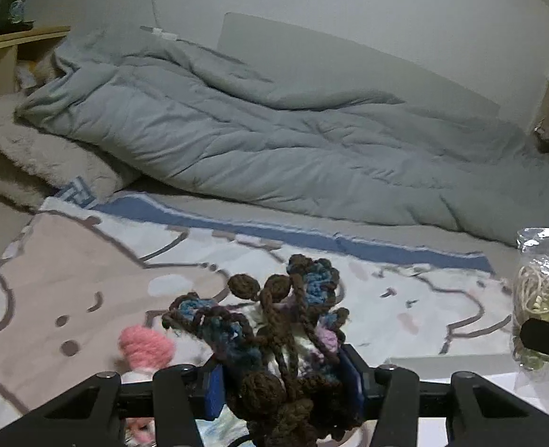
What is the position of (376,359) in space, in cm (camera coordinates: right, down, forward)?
(14.1, 18.4, 44.6)

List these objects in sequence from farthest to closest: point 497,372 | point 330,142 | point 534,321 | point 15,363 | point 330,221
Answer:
point 330,142, point 330,221, point 497,372, point 15,363, point 534,321

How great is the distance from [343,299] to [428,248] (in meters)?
0.344

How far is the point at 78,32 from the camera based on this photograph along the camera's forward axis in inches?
39.73

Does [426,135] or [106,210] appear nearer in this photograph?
[106,210]

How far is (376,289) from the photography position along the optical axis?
1.915 feet

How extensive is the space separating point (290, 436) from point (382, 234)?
725 mm

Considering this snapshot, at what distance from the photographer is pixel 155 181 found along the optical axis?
2.594ft

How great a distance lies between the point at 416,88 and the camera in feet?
3.952

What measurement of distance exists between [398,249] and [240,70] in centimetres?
73.7

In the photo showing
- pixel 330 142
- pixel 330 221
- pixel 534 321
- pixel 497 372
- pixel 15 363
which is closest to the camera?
pixel 534 321

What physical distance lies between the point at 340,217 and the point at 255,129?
11.75 inches

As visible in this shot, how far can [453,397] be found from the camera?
0.257 ft

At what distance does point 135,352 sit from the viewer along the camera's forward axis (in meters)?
0.324

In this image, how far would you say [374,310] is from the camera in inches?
21.15

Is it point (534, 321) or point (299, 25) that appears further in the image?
point (299, 25)

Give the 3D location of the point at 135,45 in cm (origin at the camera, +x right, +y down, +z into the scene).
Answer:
(-37.6, -49.4, 82.4)

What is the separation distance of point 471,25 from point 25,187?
5.062ft

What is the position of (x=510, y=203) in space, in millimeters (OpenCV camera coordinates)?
(747, -89, 946)

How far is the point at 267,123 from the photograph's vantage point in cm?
89.5

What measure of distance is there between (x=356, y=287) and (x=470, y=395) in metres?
0.514

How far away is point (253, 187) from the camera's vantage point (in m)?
0.760
